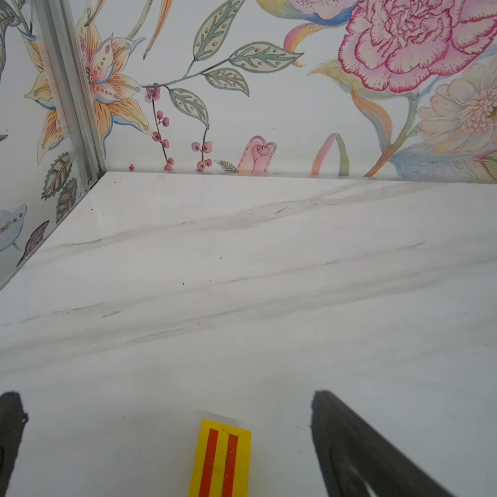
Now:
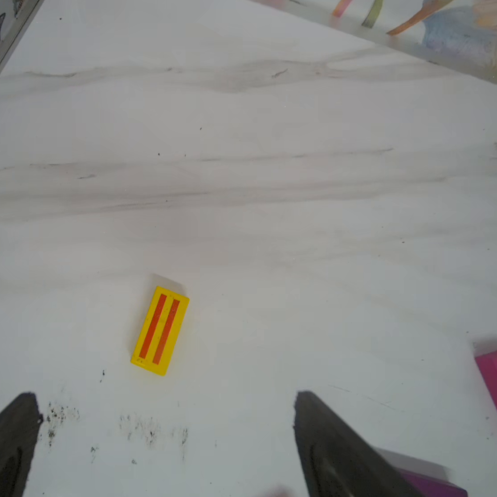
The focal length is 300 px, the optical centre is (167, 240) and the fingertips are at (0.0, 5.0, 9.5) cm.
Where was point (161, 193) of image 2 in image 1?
[191, 317]
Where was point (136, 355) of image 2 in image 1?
out of view
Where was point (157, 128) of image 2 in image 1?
[179, 264]
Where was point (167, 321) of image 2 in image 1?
[226, 470]
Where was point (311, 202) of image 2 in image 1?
[363, 301]
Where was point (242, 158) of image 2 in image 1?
[269, 274]
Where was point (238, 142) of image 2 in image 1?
[261, 262]
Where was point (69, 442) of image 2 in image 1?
out of view
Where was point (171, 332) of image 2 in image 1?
[235, 485]
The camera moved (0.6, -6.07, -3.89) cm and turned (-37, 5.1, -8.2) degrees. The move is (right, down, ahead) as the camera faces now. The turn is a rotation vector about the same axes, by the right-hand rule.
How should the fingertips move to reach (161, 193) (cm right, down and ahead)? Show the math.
Match in image 1: (191, 317)
Lens distortion: small, but non-square pixels can throw off triangulation
Estimated depth: about 27.4 cm
Right of the camera: about -0.6 cm
Down from the camera: about -4.1 cm
Offset = (right, down, depth) - fingertips = (-0.6, -4.1, 27.4) - (0.0, 5.0, 9.5) = (-0.6, -9.1, 17.9) cm
If I closed now, would that point be between the fingertips? no
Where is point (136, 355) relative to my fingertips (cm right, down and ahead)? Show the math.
Match in image 1: out of view, so can't triangulate
Estimated depth: about 22.5 cm
Right of the camera: about -2.4 cm
Down from the camera: about 8.1 cm
Offset = (right, down, depth) - fingertips = (-2.4, 8.1, 22.5) - (0.0, 5.0, 9.5) = (-2.4, 3.1, 13.0) cm
If I closed now, would that point be between the fingertips? no
